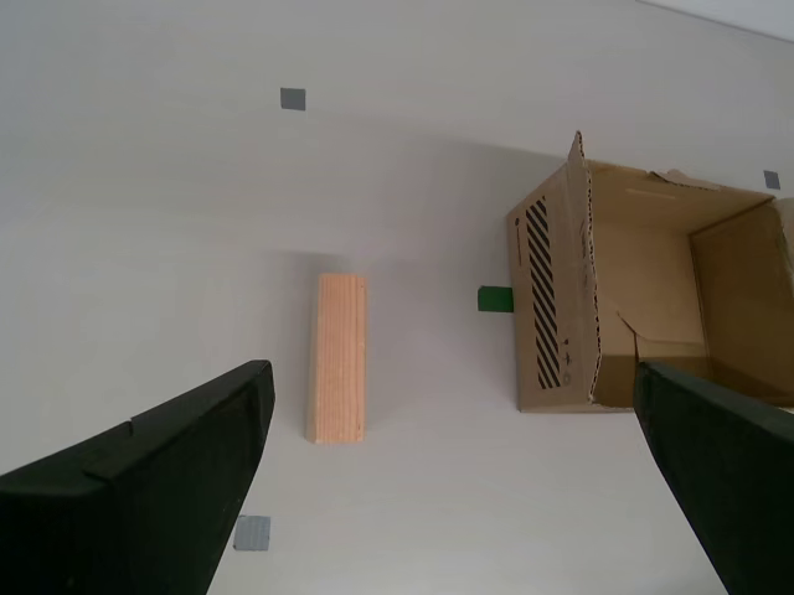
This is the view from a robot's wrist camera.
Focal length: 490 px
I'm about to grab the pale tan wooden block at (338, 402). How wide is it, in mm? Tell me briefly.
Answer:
Width-wise, the pale tan wooden block at (338, 402) comes in at 38 millimetres.
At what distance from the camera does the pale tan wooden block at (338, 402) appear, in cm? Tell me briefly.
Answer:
The pale tan wooden block at (338, 402) has a depth from the camera of 34.2 centimetres.
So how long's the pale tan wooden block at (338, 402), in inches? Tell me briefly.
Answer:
The overall length of the pale tan wooden block at (338, 402) works out to 4.8 inches.
